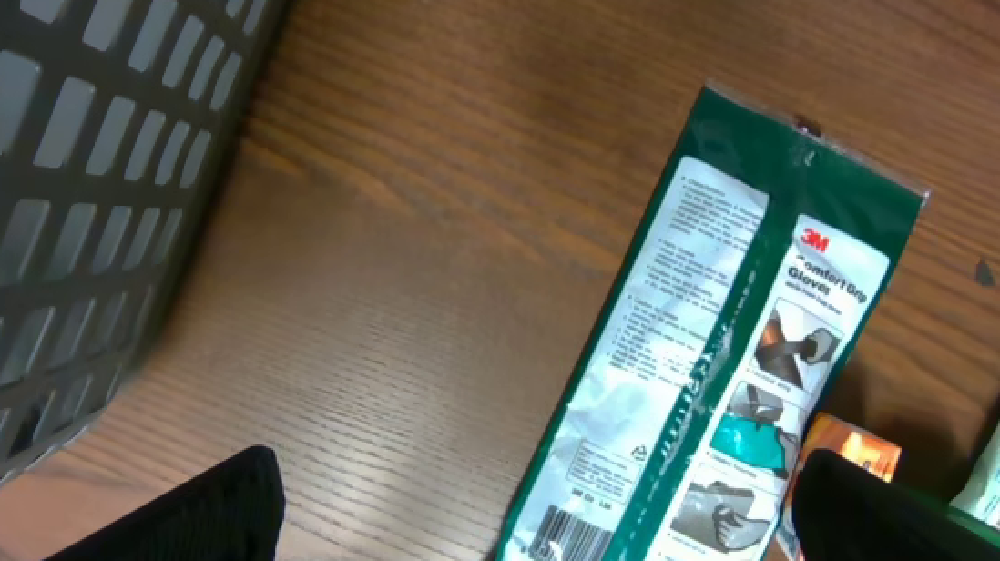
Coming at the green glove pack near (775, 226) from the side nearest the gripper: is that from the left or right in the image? left
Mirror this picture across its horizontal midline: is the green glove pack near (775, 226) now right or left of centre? right
